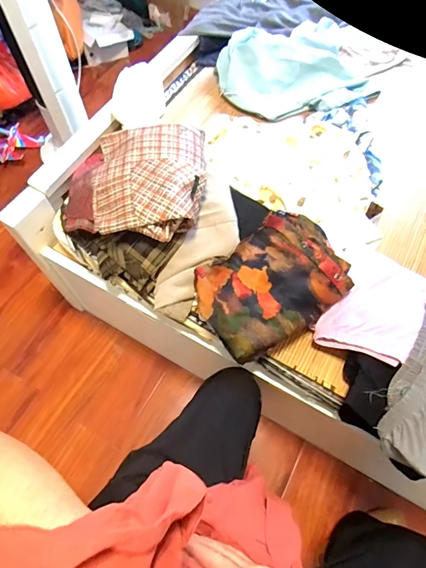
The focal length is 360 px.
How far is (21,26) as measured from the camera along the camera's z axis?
103.1 cm

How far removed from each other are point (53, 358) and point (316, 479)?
2.729ft

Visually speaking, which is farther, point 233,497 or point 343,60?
point 343,60

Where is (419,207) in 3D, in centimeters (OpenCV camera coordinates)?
(49.1, -18.2, 86.2)

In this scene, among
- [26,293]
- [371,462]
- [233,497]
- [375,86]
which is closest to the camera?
[233,497]

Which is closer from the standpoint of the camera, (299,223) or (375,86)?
(299,223)

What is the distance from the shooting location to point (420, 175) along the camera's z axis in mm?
906

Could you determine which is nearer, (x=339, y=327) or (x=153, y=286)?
(x=339, y=327)

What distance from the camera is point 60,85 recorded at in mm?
1180

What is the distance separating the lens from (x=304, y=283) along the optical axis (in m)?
0.667

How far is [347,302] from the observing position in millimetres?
692

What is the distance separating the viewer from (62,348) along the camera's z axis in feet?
3.700

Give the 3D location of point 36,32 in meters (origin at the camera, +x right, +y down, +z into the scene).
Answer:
(-0.515, -0.734, 1.057)

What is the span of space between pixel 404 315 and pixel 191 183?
46.4cm

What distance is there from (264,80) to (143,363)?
0.884m

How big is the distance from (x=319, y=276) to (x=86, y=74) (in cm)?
161.8

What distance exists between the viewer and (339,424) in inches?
42.26

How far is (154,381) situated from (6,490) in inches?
33.50

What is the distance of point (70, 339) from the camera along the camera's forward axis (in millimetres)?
1139

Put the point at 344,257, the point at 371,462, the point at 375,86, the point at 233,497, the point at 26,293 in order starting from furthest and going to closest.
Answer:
the point at 26,293
the point at 375,86
the point at 371,462
the point at 344,257
the point at 233,497

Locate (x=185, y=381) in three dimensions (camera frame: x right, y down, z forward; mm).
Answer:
(-83, 294, 1092)

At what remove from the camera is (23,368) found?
1.111 meters

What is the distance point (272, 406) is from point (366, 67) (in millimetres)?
1096
